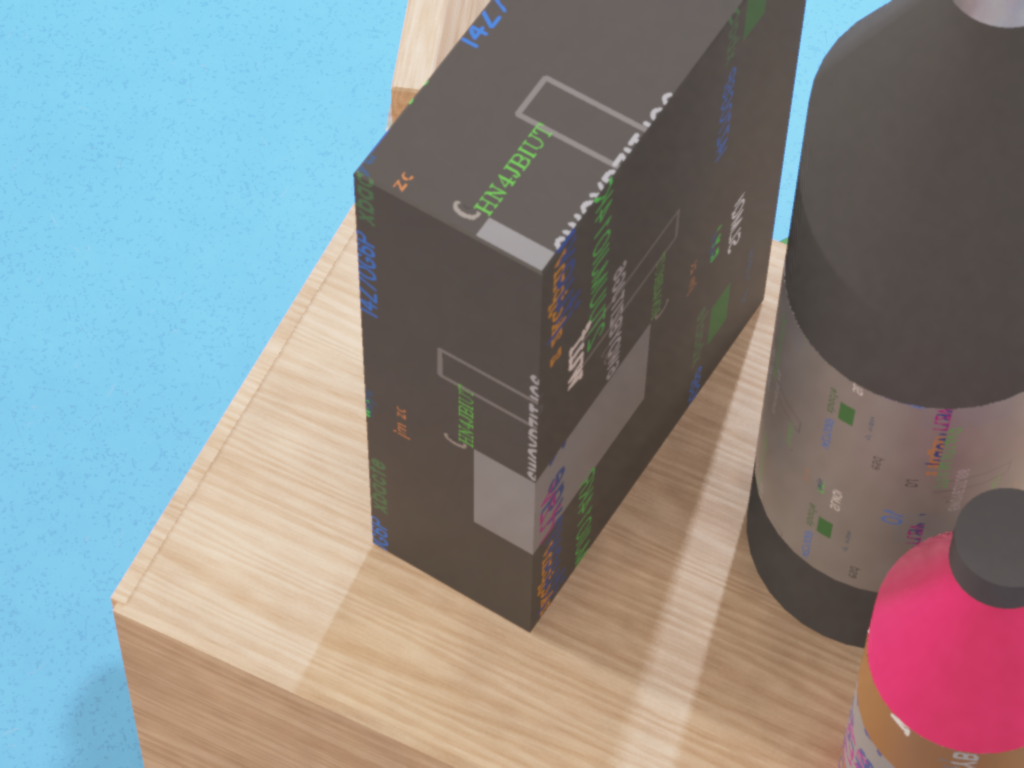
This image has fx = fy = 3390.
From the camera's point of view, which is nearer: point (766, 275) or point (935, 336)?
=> point (935, 336)
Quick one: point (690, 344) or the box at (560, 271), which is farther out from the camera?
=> point (690, 344)
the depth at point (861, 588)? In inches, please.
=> 41.3
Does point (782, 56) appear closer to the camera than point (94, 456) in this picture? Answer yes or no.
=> yes
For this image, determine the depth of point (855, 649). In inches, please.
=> 42.7
